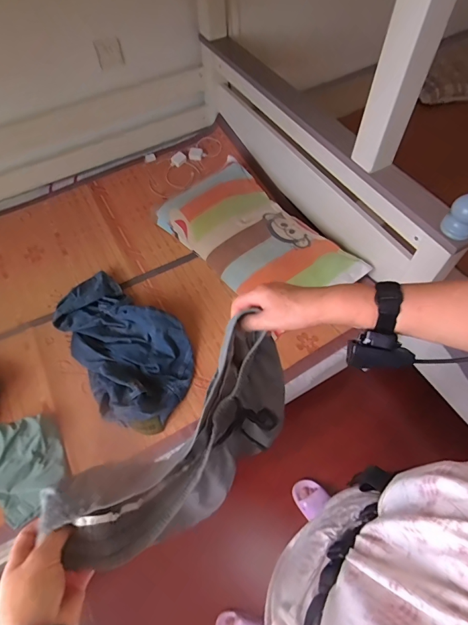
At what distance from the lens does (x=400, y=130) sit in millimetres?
965

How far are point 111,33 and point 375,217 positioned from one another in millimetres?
1156

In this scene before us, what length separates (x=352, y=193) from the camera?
1.11m

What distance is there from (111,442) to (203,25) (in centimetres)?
148.6

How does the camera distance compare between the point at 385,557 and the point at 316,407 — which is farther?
the point at 316,407

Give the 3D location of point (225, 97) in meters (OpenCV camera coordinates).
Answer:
(-0.037, -0.891, 1.524)

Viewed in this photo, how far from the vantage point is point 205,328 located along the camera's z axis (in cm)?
119.6

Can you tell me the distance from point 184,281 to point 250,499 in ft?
2.76

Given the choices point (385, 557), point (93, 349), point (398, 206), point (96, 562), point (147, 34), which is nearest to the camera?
point (385, 557)

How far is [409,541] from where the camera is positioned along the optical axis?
28.0cm

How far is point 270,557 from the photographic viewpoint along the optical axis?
1.30 metres

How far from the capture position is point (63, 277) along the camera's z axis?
1.31 m

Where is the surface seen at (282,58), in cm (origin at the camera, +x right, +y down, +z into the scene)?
(19.5, -101.5, 147.0)

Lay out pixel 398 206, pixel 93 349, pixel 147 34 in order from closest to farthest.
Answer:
1. pixel 398 206
2. pixel 93 349
3. pixel 147 34

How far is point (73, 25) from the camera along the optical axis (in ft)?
4.24

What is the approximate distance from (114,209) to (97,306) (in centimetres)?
48.4

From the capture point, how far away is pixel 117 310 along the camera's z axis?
1.17 meters

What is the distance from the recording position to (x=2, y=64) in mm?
1335

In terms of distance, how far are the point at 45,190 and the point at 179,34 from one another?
2.677 feet

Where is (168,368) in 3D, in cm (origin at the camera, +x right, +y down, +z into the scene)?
(-19.6, 16.8, 110.3)

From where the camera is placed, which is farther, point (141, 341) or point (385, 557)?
point (141, 341)

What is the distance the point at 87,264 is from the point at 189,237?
39.3 cm
